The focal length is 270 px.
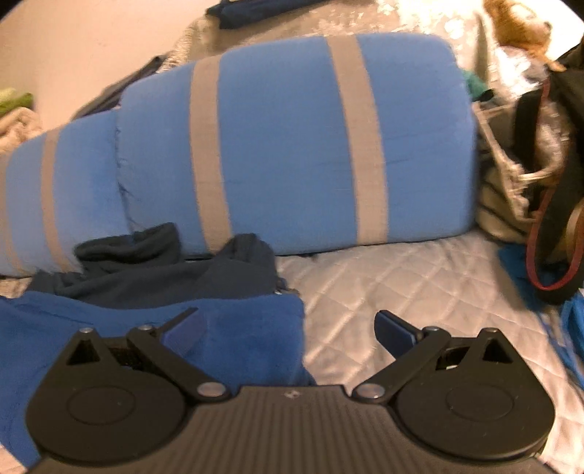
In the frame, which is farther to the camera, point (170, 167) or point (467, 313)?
point (170, 167)

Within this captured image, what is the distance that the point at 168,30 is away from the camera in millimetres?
521

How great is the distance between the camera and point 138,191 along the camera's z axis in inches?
15.57

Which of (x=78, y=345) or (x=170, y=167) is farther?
(x=170, y=167)

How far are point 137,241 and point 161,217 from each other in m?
0.06

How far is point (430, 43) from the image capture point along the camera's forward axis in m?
0.28

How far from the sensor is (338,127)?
33.2 centimetres

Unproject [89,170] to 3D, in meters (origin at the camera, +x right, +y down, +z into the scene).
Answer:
(-0.383, -0.144, 0.402)

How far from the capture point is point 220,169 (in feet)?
1.21

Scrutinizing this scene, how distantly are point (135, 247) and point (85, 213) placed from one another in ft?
0.59

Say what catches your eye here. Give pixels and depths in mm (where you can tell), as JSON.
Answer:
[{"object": "red strap", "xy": [548, 218]}, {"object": "quilted grey bedspread", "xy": [394, 277], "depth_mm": 330}, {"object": "dark navy garment", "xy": [175, 270], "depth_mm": 356}]

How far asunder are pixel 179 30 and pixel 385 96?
24.33 inches

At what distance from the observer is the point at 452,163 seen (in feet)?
1.06

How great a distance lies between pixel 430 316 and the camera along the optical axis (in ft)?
0.91

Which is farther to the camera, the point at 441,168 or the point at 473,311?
the point at 441,168

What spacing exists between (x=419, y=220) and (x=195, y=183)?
336mm

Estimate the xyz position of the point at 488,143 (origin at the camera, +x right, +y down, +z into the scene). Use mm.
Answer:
(272, -141, 283)

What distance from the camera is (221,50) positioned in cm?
41.1
